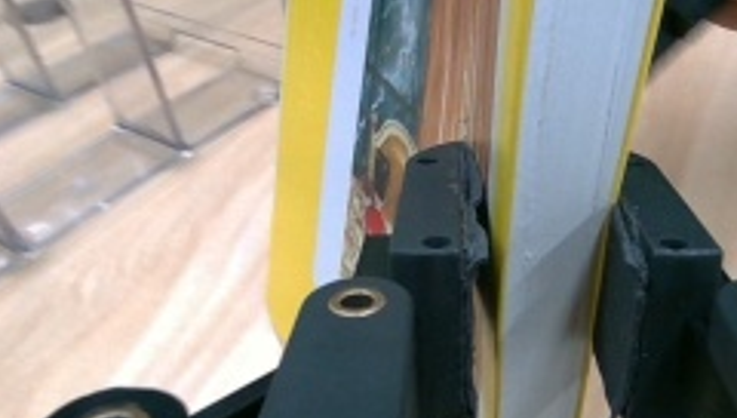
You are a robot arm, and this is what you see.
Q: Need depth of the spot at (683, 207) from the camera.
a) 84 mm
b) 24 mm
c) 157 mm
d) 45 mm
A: a) 84 mm
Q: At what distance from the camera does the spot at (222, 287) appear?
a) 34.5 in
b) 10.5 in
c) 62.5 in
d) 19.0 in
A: b) 10.5 in
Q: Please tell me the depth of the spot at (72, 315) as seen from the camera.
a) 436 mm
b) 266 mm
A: b) 266 mm
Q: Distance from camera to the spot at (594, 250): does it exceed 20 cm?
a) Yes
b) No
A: b) No
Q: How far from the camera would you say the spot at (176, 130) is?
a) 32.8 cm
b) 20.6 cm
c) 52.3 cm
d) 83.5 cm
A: a) 32.8 cm
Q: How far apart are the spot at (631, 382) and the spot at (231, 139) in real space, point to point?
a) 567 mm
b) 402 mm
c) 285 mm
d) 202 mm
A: c) 285 mm
